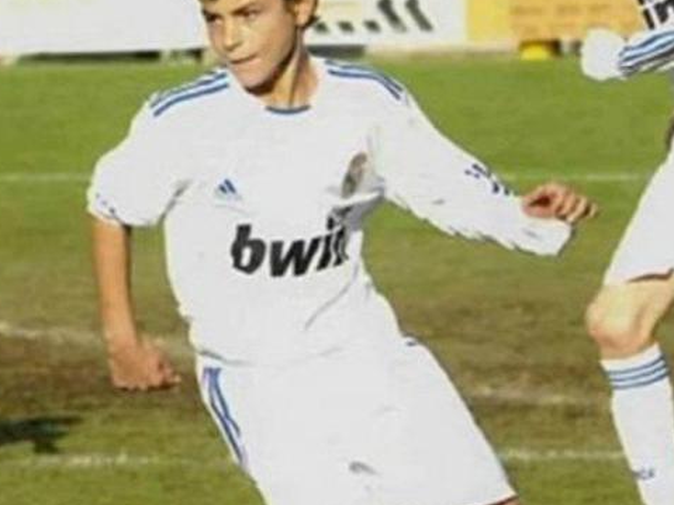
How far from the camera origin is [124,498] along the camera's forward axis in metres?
11.3

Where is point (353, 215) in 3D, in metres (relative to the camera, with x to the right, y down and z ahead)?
(0.04, -0.08, 7.94)

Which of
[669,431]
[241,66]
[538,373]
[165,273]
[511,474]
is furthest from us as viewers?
[165,273]

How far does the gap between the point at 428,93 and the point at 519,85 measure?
3.27 feet

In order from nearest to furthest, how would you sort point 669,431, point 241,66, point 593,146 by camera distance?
point 241,66, point 669,431, point 593,146

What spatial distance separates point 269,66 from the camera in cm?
777

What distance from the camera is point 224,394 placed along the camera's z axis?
7998 mm

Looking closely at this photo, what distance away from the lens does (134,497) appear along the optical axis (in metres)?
11.3

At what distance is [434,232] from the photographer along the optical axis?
18793mm

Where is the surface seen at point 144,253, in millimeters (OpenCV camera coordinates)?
(-941, 7, 18143)

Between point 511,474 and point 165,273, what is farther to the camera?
point 165,273

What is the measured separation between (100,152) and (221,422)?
1513 centimetres

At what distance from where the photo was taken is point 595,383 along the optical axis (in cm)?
1365

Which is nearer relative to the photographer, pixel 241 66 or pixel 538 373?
pixel 241 66

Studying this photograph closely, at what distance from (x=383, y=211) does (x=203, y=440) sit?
7.11m

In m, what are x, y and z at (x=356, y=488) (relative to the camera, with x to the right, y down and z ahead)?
(0.04, 0.50, 7.86)

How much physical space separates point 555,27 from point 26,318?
14154 millimetres

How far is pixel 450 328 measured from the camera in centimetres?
1518

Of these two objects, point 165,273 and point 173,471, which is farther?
point 165,273

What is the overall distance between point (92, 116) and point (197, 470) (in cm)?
1355

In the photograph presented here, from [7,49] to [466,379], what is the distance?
51.8ft

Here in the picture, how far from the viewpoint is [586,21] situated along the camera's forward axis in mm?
29069

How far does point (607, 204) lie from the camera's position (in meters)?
19.7
